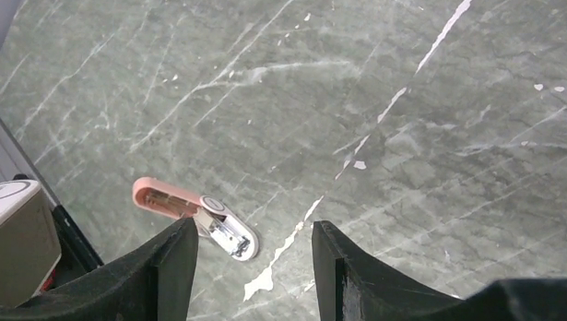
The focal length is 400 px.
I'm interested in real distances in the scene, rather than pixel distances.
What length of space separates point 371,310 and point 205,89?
33.3cm

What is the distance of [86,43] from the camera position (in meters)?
0.462

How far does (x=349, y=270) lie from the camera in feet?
0.296

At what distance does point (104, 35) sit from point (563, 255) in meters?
0.466

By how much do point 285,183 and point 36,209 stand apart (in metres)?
0.223

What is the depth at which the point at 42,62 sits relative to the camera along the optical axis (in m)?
0.499

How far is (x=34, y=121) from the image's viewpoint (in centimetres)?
50.1

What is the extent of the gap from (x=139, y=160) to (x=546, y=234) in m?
0.352

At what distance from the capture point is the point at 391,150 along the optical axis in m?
0.291

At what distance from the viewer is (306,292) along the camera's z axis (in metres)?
0.312

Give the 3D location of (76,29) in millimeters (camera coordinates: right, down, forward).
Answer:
(-248, -156, 472)

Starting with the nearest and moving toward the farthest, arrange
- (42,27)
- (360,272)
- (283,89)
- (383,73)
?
(360,272), (383,73), (283,89), (42,27)

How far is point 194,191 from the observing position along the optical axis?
1.220 feet

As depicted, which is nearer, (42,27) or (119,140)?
(119,140)

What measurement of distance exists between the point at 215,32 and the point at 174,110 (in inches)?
3.27

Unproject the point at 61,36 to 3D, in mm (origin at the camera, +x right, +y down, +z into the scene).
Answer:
(-273, -152, 484)

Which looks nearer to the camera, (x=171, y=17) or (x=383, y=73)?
(x=383, y=73)

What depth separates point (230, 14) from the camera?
0.368m

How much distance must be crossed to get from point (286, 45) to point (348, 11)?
0.186 feet

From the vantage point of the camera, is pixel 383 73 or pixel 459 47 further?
pixel 383 73

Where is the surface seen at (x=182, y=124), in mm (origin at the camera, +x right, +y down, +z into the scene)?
(-98, -35, 384)

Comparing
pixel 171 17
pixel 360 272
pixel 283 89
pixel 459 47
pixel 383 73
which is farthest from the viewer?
pixel 171 17

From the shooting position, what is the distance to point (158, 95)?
0.402 m
